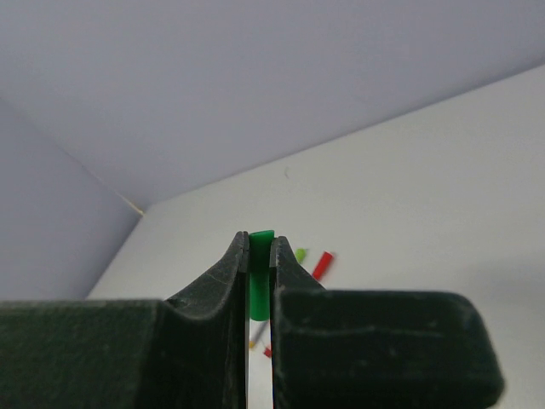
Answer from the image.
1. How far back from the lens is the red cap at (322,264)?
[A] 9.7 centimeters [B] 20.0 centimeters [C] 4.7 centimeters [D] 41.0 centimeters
D
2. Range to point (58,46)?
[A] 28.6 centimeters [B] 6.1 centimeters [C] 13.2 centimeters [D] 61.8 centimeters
D
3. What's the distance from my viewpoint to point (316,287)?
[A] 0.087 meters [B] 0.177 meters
A
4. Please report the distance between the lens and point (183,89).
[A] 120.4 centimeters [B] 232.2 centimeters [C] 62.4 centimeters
C
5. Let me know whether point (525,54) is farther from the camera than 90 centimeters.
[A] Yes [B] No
B
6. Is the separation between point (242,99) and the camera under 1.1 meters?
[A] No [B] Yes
B
